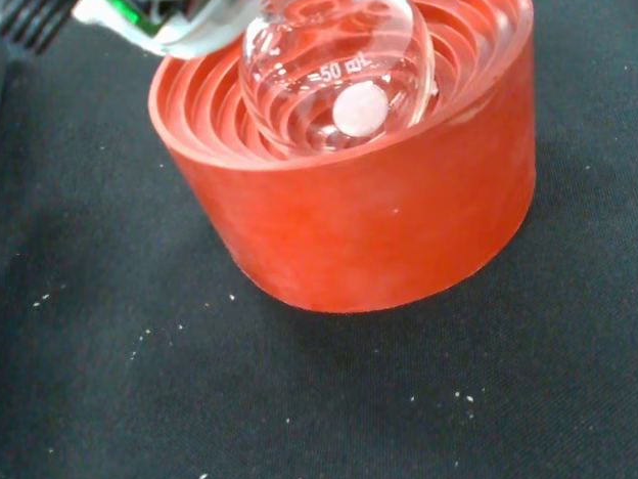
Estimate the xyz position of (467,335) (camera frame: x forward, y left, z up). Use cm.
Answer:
(14.5, -3.4, -2.2)

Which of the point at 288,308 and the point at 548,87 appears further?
the point at 548,87

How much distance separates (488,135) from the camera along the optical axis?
13.1cm

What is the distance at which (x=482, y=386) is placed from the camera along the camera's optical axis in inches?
5.34

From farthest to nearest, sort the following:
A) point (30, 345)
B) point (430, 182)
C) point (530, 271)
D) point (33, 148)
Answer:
point (33, 148) > point (30, 345) > point (530, 271) > point (430, 182)

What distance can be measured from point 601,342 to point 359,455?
5.7 cm

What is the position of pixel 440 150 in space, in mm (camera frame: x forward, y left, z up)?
(126, -24, 18)

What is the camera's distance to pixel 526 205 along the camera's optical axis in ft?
0.529

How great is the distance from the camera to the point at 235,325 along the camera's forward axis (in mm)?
165

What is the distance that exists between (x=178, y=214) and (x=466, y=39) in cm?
10.3

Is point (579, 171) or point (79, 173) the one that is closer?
point (579, 171)

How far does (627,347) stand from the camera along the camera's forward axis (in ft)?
0.437

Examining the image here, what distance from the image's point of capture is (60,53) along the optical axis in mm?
310

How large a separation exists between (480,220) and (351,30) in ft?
0.178

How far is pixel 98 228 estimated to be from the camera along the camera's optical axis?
0.209 meters

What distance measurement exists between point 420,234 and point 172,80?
80mm

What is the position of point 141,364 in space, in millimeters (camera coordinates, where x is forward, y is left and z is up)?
(165, 47, -33)

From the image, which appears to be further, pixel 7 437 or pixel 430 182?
pixel 7 437

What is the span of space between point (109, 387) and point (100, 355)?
1.2 centimetres

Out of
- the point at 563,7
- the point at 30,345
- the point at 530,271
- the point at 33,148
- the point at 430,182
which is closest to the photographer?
the point at 430,182

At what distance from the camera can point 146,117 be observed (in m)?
0.249

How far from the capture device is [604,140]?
6.86 inches
